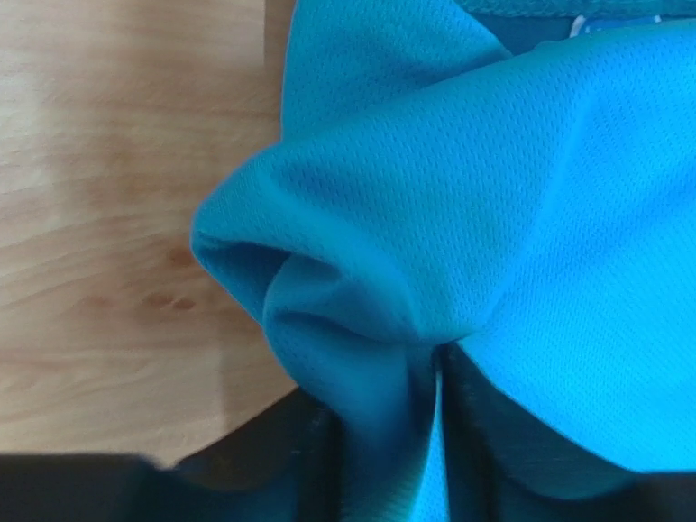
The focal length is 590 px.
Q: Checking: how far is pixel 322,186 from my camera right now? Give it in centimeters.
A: 10.9 cm from the camera.
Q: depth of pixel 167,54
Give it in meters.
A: Close to 0.110 m.
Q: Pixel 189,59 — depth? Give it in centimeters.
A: Roughly 11.2 cm.
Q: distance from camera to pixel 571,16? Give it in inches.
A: It's roughly 5.1 in from the lens.
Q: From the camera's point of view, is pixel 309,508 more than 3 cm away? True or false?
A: true
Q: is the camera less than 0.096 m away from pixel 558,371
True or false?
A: false
